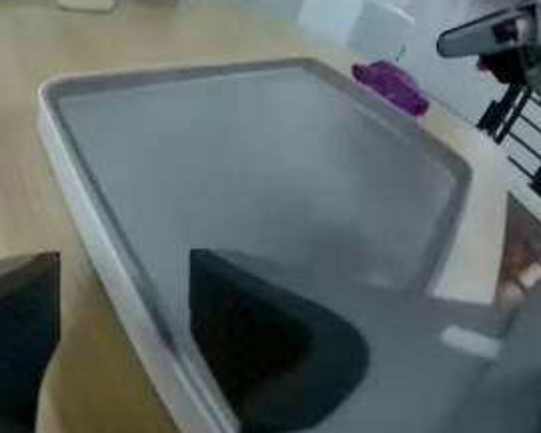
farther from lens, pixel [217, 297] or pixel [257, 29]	Pixel [257, 29].
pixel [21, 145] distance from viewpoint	152 mm.
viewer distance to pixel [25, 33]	234 mm.
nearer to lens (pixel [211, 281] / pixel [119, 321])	Pixel [211, 281].
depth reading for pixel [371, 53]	1721 mm.
